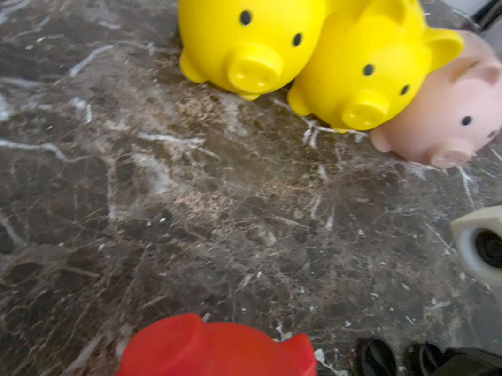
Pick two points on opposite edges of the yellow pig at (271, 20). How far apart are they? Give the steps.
True span: about 9.4 cm
Edges: (179, 20), (323, 20)
Apparent span = 323 - 179 = 144 px
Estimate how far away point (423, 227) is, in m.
0.319
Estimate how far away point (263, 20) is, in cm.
18.7
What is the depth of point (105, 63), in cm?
22.2
